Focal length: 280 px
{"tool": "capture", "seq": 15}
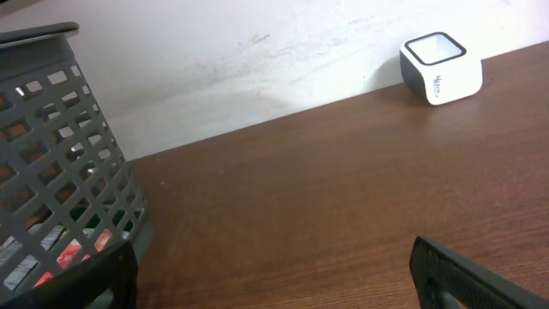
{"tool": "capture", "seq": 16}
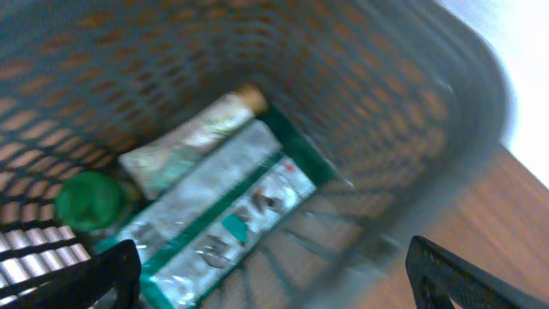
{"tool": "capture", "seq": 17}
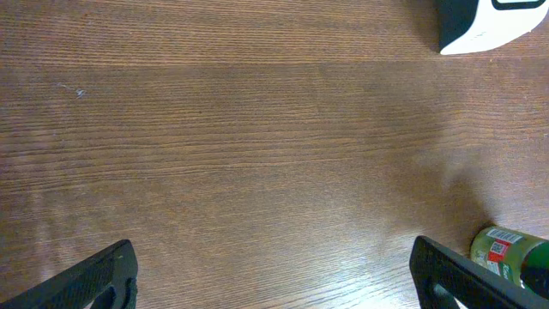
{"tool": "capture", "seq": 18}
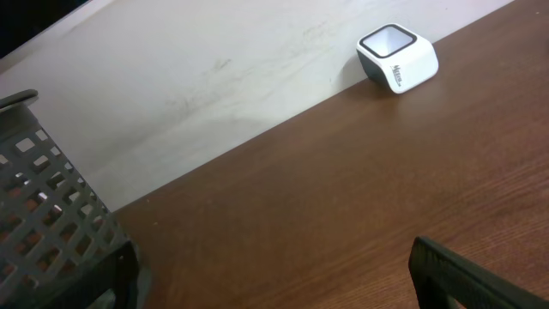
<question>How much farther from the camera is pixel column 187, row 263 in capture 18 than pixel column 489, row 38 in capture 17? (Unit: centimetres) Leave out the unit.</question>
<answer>9.4</answer>
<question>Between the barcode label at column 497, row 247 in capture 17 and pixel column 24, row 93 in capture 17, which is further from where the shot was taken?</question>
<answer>barcode label at column 497, row 247 in capture 17</answer>
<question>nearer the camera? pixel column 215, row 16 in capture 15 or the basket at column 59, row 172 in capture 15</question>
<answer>basket at column 59, row 172 in capture 15</answer>
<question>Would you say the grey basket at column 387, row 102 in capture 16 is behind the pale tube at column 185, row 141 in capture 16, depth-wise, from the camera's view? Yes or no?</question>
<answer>No</answer>
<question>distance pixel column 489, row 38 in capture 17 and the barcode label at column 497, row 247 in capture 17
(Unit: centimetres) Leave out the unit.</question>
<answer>23.3</answer>
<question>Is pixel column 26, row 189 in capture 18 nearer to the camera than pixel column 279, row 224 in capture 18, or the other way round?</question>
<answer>pixel column 26, row 189 in capture 18</answer>
